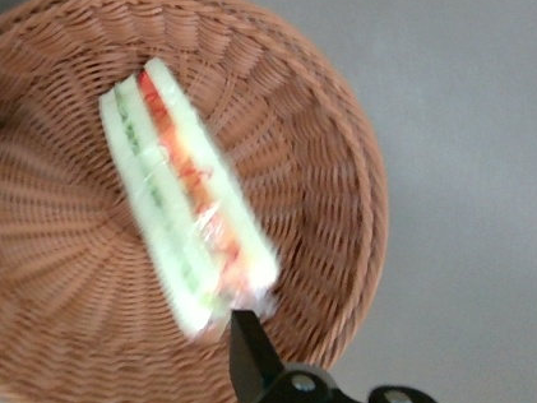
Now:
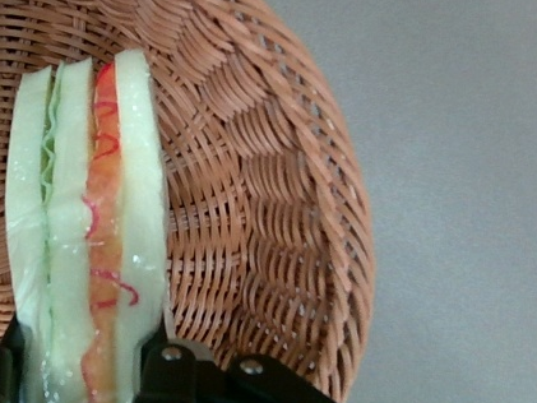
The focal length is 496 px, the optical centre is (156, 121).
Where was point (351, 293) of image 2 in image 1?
[363, 149]
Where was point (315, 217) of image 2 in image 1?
[322, 112]
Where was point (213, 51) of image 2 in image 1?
[221, 37]
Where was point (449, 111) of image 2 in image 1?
[390, 14]
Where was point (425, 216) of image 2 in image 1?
[404, 89]
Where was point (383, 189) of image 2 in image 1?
[368, 82]
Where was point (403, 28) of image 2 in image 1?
out of view
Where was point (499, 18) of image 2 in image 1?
out of view
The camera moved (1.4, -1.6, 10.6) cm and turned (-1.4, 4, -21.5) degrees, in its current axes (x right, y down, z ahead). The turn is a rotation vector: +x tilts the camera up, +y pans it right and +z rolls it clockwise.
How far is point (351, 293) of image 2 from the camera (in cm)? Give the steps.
Same point in image 1: (363, 149)
Lens distortion: small
With the camera's turn undone = (363, 149) rotated by (1.4, -4, 21.5) degrees = (302, 202)
Disparity in y = 202 - 293 = -91 px
Pixels from centre = 202 - 121 = 81 px
Depth = (focal length * move down - pixels from centre * move ahead) / disparity = (496 * (-1.6) - 81 * 10.6) / (-91) = (-793.6 - 858.6) / (-91) = -1652.2 / (-91) = 18.2 cm
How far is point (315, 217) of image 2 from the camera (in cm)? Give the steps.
Same point in image 1: (322, 112)
Lens distortion: small
With the camera's turn undone = (322, 112) rotated by (1.4, -4, 21.5) degrees = (279, 154)
Disparity in y = 154 - 217 = -63 px
Pixels from centre = 154 - 121 = 33 px
Depth = (focal length * move down - pixels from centre * move ahead) / disparity = (496 * (-1.6) - 33 * 10.6) / (-63) = (-793.6 - 349.8) / (-63) = -1143.4 / (-63) = 18.1 cm
